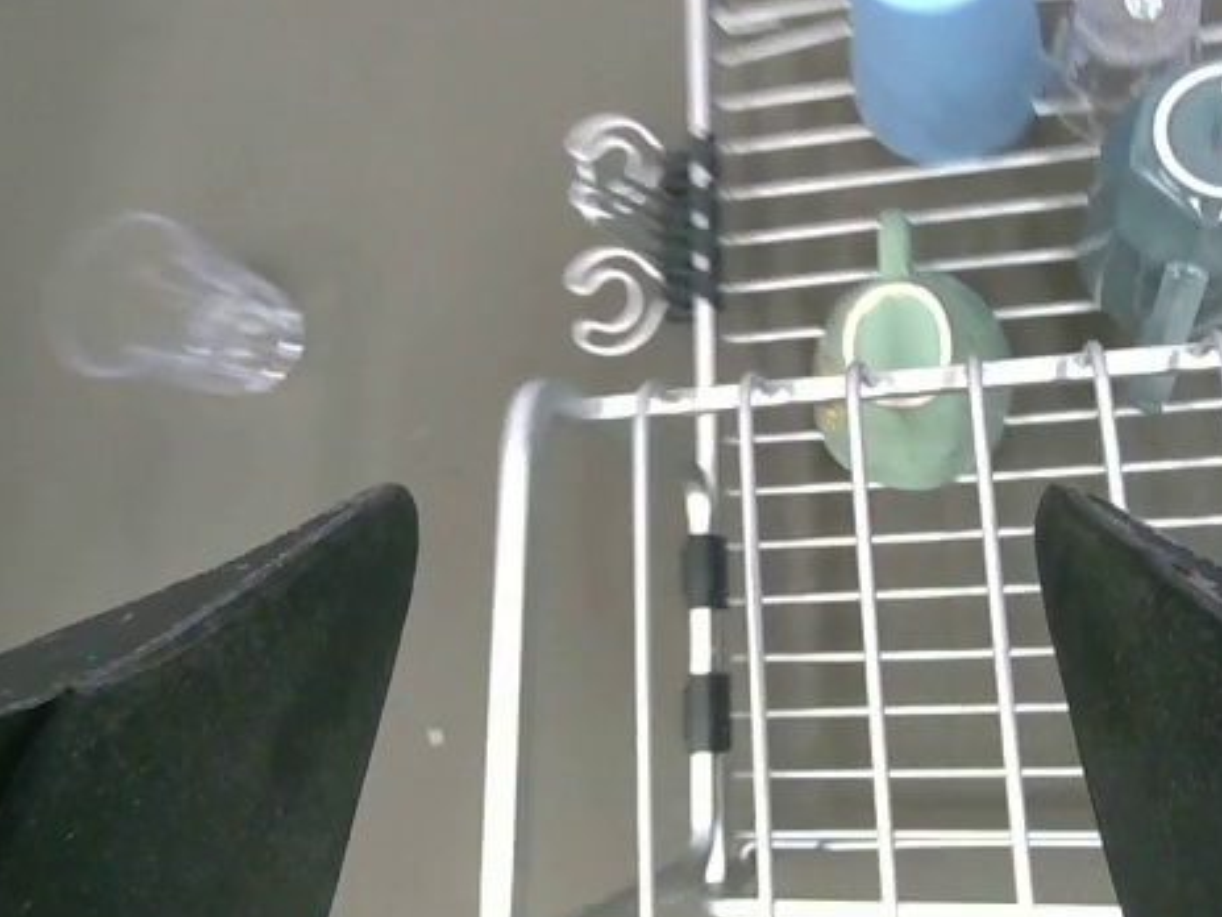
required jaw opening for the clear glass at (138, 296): 0.089 meters
